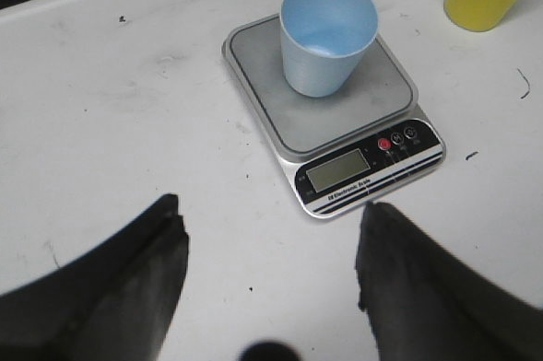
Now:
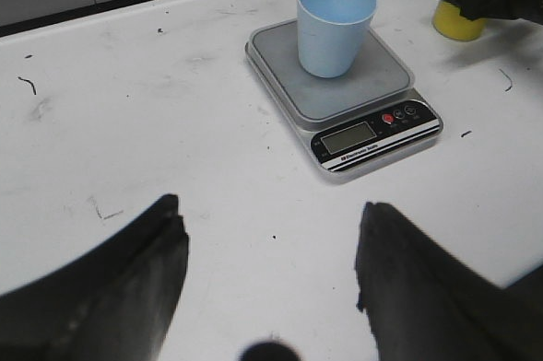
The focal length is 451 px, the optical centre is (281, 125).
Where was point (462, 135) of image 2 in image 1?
[467, 158]
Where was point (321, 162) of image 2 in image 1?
[305, 202]
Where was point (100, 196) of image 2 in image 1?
[57, 243]
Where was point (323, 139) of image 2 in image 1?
[308, 173]
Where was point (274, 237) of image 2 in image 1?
[250, 289]
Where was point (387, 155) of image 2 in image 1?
[381, 191]
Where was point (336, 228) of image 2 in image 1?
[319, 279]
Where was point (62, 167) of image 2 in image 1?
[12, 206]
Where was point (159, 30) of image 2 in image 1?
[122, 19]
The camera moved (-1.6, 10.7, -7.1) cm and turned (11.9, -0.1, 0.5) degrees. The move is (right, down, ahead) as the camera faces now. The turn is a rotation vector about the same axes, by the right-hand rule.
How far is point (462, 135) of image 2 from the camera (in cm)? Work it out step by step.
In image 1: (467, 158)
Lens distortion: small
With the camera's turn undone = (467, 158) rotated by (-11.9, 0.1, -0.5) degrees = (476, 253)
Shift in y = 253 - 135 = 118 px
Pixels from centre = 253 - 125 = 128 px
Depth = (focal length × move down - pixels from centre × move ahead) / shift = (451 × 10.7 - 128 × (-7.1)) / 118 = (4825.7 - (-908.8)) / 118 = 5734.5 / 118 = 48.6 cm
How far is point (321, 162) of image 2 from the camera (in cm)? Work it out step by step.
In image 1: (305, 202)
Lens distortion: small
With the camera's turn undone = (305, 202) rotated by (-11.9, 0.1, -0.5) degrees = (308, 303)
Shift in y = 303 - 162 = 141 px
Pixels from centre = 303 - 125 = 178 px
Depth = (focal length × move down - pixels from centre × move ahead) / shift = (451 × 10.7 - 178 × (-7.1)) / 141 = (4825.7 - (-1263.8)) / 141 = 6089.5 / 141 = 43.2 cm
